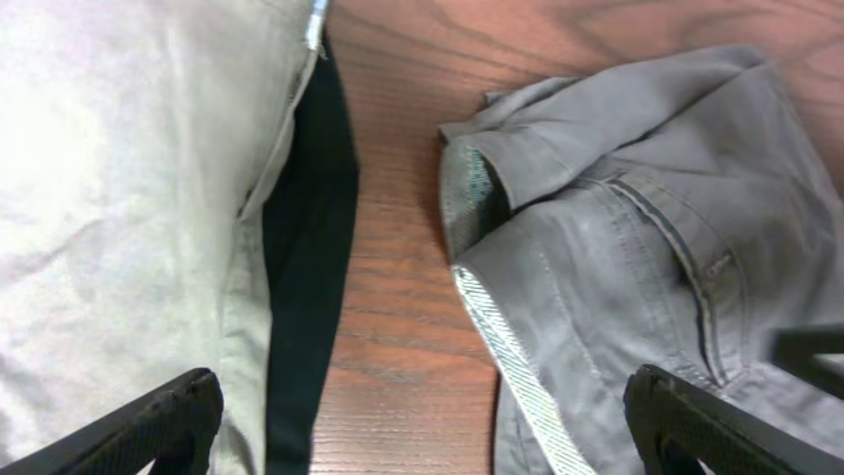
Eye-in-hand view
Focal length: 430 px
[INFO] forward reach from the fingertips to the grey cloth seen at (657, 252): 113mm
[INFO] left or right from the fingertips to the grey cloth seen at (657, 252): right
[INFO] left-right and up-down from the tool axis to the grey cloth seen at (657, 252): 113mm right and 25mm down
